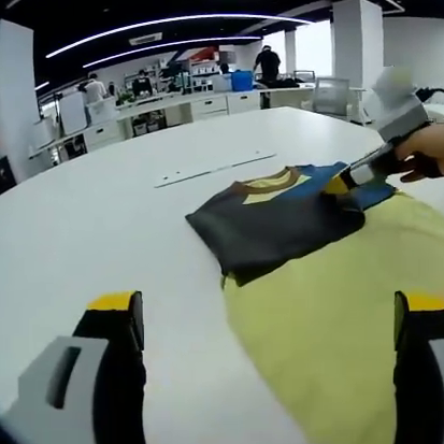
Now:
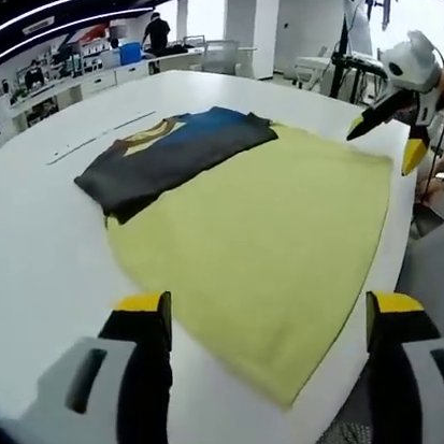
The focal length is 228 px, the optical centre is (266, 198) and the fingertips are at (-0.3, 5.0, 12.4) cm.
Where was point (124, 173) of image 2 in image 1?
[245, 226]
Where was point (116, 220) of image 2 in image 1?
[234, 281]
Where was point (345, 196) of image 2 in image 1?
out of view
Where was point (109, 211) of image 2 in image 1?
[227, 269]
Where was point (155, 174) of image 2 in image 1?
[280, 237]
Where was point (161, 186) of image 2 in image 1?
[287, 253]
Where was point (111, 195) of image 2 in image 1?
[230, 249]
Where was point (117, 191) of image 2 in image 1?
[238, 247]
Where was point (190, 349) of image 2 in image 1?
[290, 432]
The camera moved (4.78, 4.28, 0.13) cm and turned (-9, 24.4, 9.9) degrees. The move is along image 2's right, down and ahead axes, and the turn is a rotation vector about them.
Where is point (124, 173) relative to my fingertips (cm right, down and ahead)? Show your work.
In image 1: (245, 226)
Lens distortion: too large to triangulate
Estimated depth ~ 27.2 cm
Right of the camera ~ -19.8 cm
Down from the camera ~ -3.5 cm
Offset = (right, down, depth) - fingertips = (-19.8, -3.5, 27.2) - (-0.3, 5.0, 12.4) = (-19.5, -8.5, 14.8) cm
Would the fingertips close on that exact spot? no
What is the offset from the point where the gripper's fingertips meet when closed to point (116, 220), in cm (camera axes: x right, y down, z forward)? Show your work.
In image 1: (234, 281)
Lens distortion: large, but it mostly cancels out here
Without the rotation = (234, 281) rotated by (9, -24.4, -9.9) degrees = (141, 265)
Disparity in y = 265 - 220 = 45 px
Pixels from centre = 265 - 198 = 67 px
Depth = (focal length * move down - pixels from centre * move ahead) / disparity = (228 * 4.28 - 67 * 0.13) / 45 = (975.84 - 8.71) / 45 = 967.13 / 45 = 21.5 cm
Right of the camera ~ -16.8 cm
Down from the camera ~ 2.5 cm
Offset = (right, down, depth) - fingertips = (-16.8, 2.5, 21.5) - (-0.3, 5.0, 12.4) = (-16.5, -2.5, 9.1) cm
Would the fingertips close on that exact spot? no
